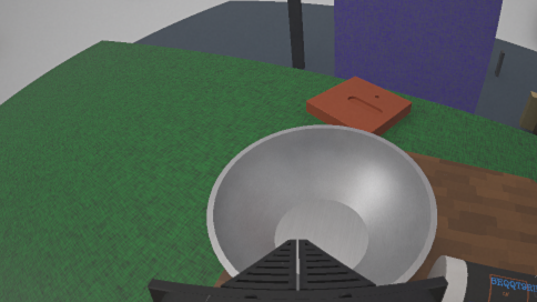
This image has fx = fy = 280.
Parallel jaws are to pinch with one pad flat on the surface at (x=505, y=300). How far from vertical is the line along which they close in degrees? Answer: 8
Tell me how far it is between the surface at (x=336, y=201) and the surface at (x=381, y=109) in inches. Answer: 6.0
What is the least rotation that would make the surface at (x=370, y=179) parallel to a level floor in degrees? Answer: 50
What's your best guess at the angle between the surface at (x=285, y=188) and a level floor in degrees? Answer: 42
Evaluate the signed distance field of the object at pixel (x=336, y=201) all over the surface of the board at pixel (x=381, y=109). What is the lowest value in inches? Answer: 2.3
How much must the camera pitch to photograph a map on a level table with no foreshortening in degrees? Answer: 48
